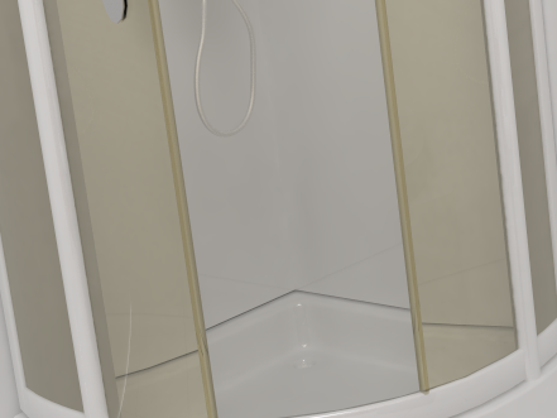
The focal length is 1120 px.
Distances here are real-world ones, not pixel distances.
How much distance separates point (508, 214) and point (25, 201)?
0.95 m

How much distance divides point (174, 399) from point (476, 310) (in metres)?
0.60

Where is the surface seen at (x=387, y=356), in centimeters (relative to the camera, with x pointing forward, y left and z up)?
(283, -27, -37)

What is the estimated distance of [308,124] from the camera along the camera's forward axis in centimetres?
289

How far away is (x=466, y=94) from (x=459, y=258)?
1.03ft

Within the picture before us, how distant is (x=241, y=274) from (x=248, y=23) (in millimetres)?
710

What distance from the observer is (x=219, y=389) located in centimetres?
282

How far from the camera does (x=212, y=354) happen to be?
2.81m

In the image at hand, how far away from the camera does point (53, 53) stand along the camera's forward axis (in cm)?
207

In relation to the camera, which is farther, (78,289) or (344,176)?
(344,176)

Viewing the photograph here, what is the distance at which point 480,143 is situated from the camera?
2149 millimetres

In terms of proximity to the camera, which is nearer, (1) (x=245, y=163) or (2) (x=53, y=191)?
(2) (x=53, y=191)

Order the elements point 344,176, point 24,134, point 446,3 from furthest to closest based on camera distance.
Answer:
point 344,176 → point 24,134 → point 446,3

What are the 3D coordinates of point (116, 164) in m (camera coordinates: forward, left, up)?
(2.07, 0.29, 0.08)

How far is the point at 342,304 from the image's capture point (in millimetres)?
2921

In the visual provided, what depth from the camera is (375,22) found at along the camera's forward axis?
2641 millimetres

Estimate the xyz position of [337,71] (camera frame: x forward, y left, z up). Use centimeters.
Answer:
(277, -15, 34)

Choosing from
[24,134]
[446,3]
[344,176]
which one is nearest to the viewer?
[446,3]

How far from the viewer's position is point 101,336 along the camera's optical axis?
2.19m

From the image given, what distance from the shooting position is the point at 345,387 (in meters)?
2.73

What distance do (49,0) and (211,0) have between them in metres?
0.80

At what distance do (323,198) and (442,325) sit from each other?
2.75ft

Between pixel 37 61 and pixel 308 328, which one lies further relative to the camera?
pixel 308 328
